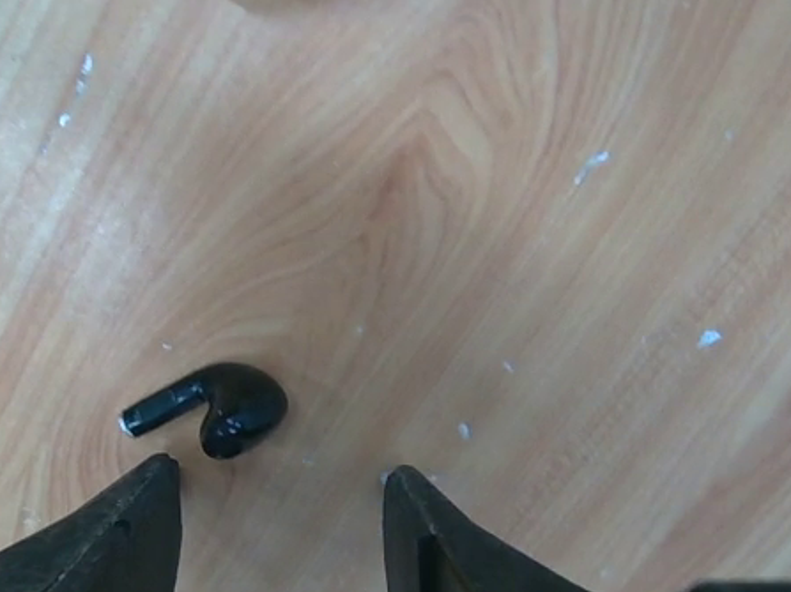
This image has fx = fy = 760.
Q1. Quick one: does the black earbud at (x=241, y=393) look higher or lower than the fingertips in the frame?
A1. higher

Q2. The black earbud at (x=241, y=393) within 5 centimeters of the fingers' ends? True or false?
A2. true

